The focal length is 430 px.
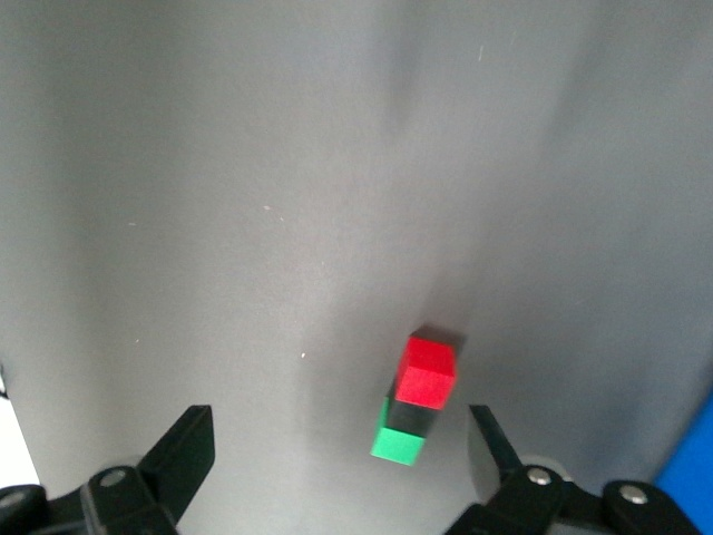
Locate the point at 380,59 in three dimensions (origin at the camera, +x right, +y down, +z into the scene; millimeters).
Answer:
(11, -111, 228)

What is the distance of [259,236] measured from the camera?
0.945 ft

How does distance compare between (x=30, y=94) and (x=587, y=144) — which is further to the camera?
(x=30, y=94)

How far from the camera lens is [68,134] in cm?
27.0

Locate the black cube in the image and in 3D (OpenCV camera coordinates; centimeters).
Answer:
[410, 416], at (3.9, 11.3, 33.2)

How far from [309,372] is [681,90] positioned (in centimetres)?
29.2

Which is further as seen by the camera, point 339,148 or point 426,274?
point 426,274

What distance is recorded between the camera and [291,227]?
282mm

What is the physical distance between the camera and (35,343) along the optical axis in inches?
14.36

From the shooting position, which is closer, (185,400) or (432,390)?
(432,390)

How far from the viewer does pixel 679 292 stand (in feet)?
0.89

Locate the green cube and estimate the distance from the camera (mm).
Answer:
[399,446], 332 mm

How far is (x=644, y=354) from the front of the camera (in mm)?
292

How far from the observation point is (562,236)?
263mm

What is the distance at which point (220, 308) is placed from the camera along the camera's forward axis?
32.1cm

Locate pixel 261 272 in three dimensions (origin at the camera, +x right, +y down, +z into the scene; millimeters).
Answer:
(-68, 2, 301)

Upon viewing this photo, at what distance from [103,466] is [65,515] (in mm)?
413

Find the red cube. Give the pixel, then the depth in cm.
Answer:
(427, 371), 28.7 cm

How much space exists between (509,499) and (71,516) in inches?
4.02

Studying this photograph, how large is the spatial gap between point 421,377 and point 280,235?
13.4cm
